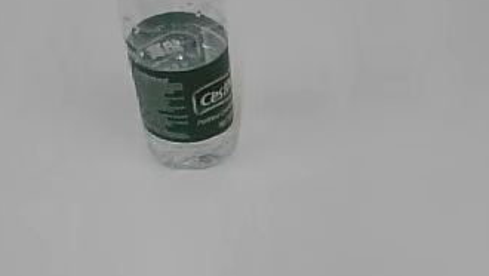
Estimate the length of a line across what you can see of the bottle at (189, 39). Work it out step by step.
True size: about 5.6 cm
Edge pixels: (127, 48), (227, 35)
Size in pixels = sqrt((227 - 127)^2 + (48 - 35)^2) = 101 px
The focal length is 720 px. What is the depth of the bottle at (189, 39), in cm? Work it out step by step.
Depth = focal length * true size / size in pixels = 720 * 5.6 / 101 = 39.9 cm
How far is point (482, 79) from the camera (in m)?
0.507
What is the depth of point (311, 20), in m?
0.559
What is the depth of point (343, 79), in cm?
51.4
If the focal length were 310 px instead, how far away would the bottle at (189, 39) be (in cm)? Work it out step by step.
Depth = focal length * true size / size in pixels = 310 * 5.6 / 101 = 17.2 cm
